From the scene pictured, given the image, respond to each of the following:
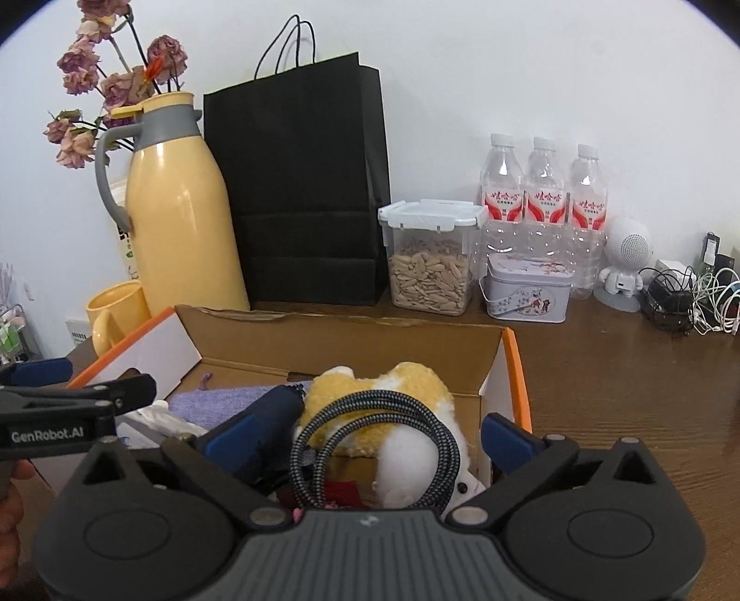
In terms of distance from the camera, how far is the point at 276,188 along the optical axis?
0.419 metres

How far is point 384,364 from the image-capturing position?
0.942 ft

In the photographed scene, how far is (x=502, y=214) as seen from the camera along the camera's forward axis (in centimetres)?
41.7

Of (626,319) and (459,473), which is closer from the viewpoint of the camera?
(459,473)

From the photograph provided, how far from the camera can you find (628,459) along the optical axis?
0.227 ft

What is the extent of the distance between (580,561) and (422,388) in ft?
0.575

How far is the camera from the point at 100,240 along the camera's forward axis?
68.7cm

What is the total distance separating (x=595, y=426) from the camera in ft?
0.780

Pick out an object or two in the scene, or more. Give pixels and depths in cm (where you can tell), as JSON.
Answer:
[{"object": "tin", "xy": [527, 291], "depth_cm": 37.7}, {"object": "seed jar", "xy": [429, 263], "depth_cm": 39.3}, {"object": "coiled braided cable", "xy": [370, 402]}, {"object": "dark blue case", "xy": [277, 407]}]

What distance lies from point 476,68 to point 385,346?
0.417 m

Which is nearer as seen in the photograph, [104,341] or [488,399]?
[488,399]

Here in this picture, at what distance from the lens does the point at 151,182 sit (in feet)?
0.982

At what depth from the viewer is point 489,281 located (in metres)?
0.398

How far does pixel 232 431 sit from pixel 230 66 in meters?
0.617

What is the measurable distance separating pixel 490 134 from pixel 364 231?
0.237 m

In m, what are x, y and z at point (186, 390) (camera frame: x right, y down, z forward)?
(-0.187, 0.058, 0.310)

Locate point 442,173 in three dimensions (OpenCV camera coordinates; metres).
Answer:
(0.106, -0.235, 0.458)

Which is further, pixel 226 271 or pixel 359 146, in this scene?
pixel 226 271
